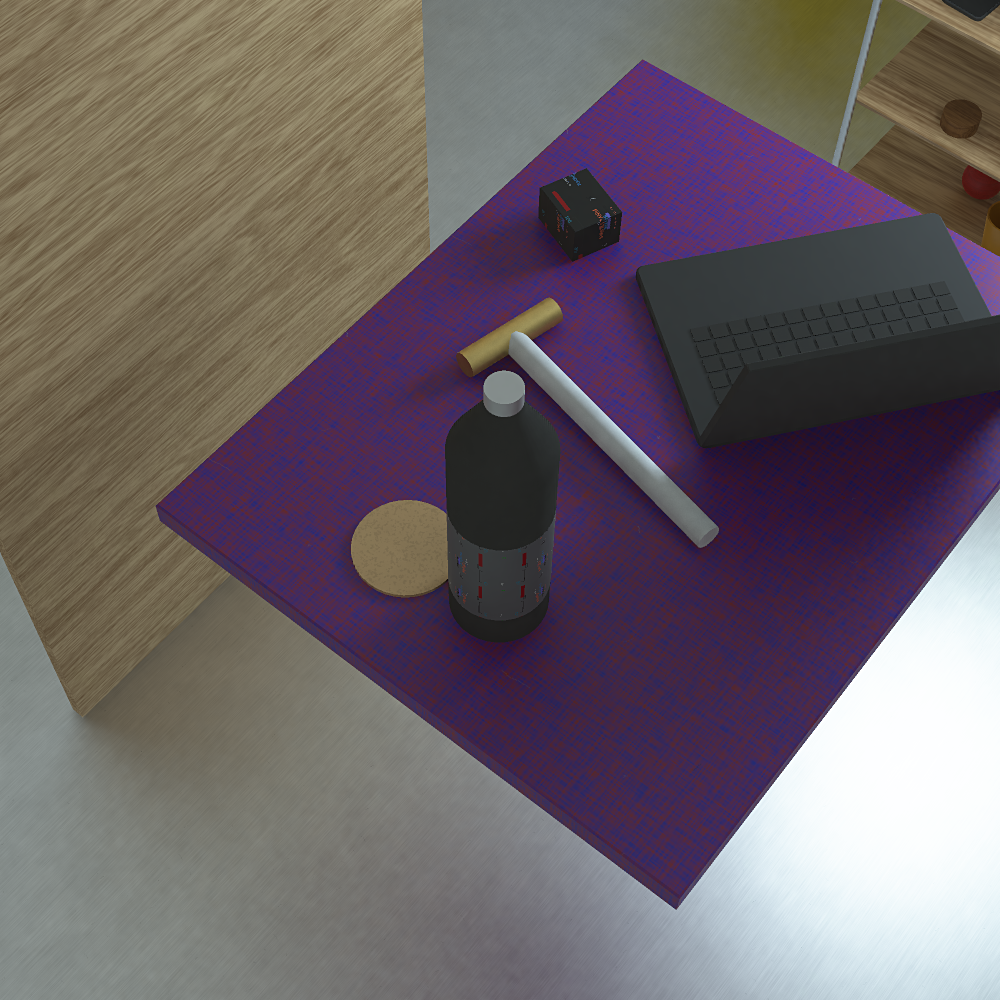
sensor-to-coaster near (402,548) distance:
1.50 metres
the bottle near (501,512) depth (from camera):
1.27 metres
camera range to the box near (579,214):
1.66 metres
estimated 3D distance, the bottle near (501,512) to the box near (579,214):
0.49 metres
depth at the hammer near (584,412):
1.55 metres
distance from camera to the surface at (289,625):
2.45 metres
